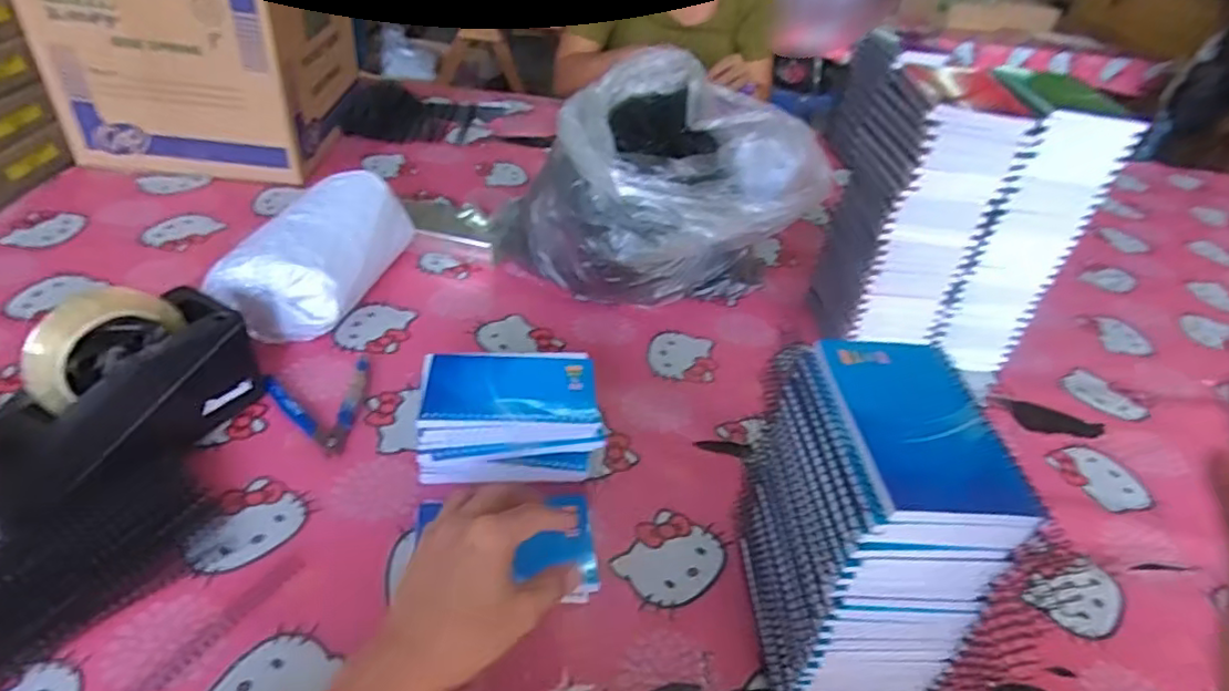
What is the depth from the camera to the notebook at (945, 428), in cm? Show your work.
Edge pixels: (819, 344), (1044, 514)
Real size across the view ≈ 15.4 cm
Apparent size = √((1044 - 819)² + (514 - 344)²) = 282 px
Focal length ≈ 680 px
Depth = focal length · real size / apparent size = 680 · 15.4 / 282 = 37.1 cm
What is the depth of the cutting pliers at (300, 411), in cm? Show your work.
Edge pixels: (263, 381), (369, 381)
Real size across the view ≈ 9.2 cm
Apparent size = 369 - 263 = 106 px
Depth = focal length · real size / apparent size = 680 · 9.2 / 106 = 59.0 cm
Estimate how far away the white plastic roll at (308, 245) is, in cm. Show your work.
Edge pixels: (247, 328), (400, 200)
Real size across the view ≈ 20.3 cm
Apparent size = √((400 - 247)² + (328 - 200)²) = 199 px
Depth = focal length · real size / apparent size = 680 · 20.3 / 199 = 69.4 cm
